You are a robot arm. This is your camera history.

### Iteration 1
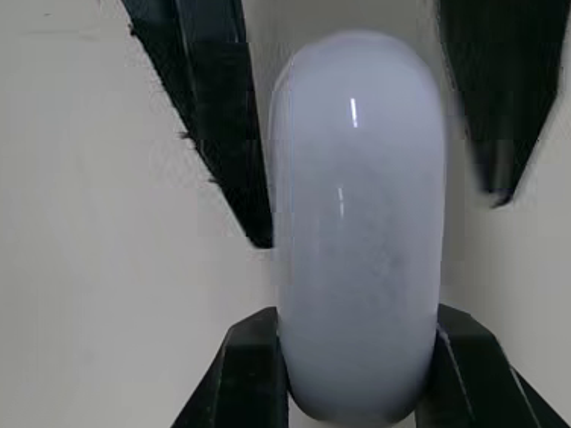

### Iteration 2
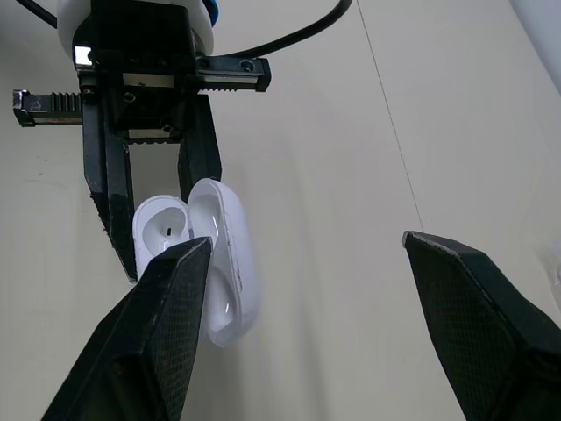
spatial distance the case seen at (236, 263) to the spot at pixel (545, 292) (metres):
0.383

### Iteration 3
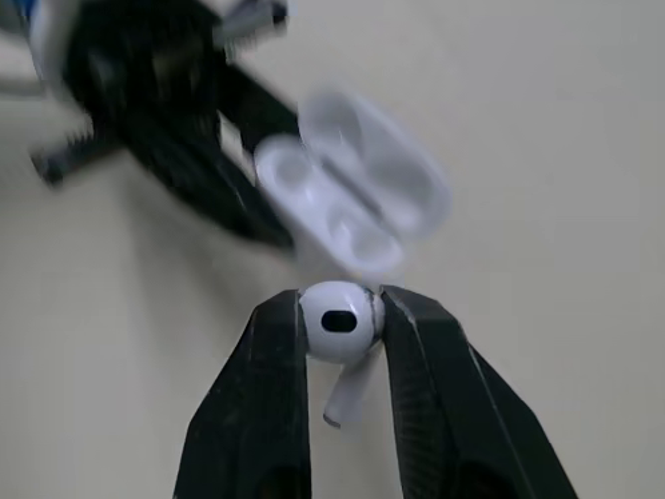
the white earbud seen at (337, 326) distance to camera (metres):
0.095
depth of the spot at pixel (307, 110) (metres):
0.144
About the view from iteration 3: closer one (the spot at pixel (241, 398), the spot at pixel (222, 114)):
spot at pixel (241, 398)

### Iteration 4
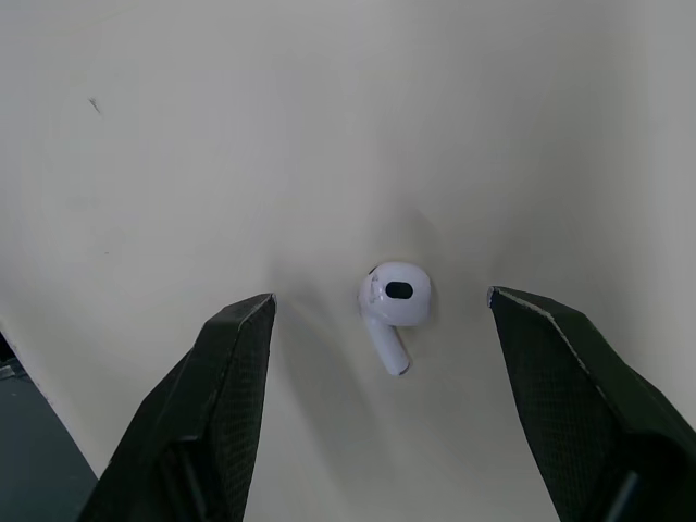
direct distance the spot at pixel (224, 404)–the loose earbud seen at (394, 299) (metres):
0.048
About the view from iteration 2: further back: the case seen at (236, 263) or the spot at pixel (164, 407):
case seen at (236, 263)
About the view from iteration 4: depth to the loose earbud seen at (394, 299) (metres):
0.101
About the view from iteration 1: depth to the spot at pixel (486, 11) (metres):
0.080
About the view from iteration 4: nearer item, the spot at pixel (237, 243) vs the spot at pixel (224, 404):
spot at pixel (224, 404)
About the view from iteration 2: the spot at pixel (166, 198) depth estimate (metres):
0.124
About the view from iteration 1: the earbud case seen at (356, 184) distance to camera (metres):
0.067
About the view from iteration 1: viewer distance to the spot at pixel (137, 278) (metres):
0.171
